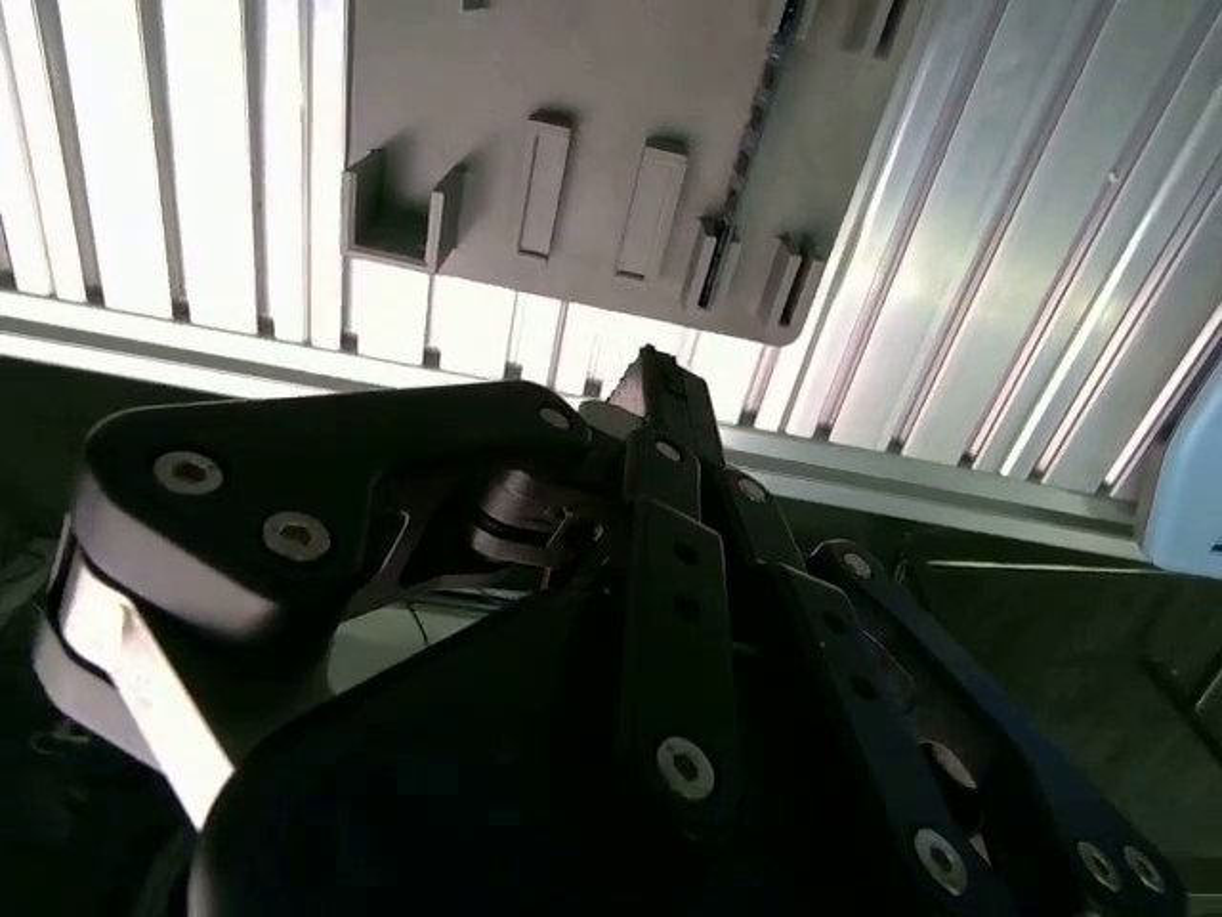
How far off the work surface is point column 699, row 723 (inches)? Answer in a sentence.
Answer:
Point column 699, row 723 is 11.2 inches above the work surface.
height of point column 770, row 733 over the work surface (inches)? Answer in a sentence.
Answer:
Measured up from the work surface, point column 770, row 733 is at 10.9 inches.
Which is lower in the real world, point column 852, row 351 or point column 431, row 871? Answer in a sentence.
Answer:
Of point column 852, row 351 and point column 431, row 871, point column 852, row 351 is lower.
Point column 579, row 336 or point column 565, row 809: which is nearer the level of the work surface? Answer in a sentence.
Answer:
The one that's lower is point column 579, row 336.
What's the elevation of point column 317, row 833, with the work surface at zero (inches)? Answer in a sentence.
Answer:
Relative to the work surface, the height of point column 317, row 833 is 11.9 inches.
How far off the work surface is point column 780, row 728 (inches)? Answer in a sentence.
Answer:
Relative to the work surface, the height of point column 780, row 728 is 10.9 inches.
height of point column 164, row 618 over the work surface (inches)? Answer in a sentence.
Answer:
Point column 164, row 618 is 11.1 inches above the work surface.
